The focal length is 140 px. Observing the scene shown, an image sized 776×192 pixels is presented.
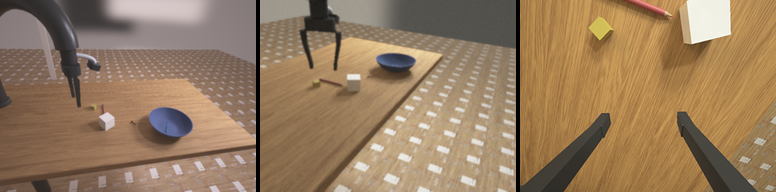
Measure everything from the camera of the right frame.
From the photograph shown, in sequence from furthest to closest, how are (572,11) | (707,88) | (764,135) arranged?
1. (764,135)
2. (707,88)
3. (572,11)

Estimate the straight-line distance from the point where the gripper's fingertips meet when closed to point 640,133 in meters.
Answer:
0.15

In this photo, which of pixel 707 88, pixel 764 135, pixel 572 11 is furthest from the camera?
pixel 764 135

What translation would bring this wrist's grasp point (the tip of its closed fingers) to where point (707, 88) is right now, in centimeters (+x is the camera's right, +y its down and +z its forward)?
(10.4, -3.4, 9.8)

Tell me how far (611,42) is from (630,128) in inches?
6.11

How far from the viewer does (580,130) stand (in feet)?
0.92

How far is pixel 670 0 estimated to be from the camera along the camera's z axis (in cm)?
19.6

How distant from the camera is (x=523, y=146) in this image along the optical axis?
0.977ft

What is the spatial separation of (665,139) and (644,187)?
0.14 m

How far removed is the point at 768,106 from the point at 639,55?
0.24 metres

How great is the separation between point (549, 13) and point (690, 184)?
1.364 feet

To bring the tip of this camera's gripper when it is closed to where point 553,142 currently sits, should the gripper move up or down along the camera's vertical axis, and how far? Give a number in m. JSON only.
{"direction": "down", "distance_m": 0.073}

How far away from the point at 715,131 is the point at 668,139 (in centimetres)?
9.0

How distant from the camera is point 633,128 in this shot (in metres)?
0.28

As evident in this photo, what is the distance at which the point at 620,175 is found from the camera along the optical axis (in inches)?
12.70

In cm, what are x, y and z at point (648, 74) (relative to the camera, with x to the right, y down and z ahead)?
(0.1, -3.5, 23.5)

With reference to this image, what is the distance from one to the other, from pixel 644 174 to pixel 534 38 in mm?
323

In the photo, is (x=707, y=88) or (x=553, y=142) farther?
(x=553, y=142)

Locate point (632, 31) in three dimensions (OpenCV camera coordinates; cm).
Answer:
(-2.3, -9.5, 21.2)

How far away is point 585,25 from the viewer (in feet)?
0.69

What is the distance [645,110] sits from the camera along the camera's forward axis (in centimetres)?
26.0

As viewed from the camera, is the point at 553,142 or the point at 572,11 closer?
the point at 572,11

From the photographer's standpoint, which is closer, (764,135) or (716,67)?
(716,67)

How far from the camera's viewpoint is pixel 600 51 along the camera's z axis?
8.80 inches

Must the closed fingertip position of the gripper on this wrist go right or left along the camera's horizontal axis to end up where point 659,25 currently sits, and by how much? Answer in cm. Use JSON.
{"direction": "right", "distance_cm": 2.1}

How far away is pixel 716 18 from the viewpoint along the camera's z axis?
0.534 feet

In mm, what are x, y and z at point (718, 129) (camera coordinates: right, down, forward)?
(133, 64, 271)
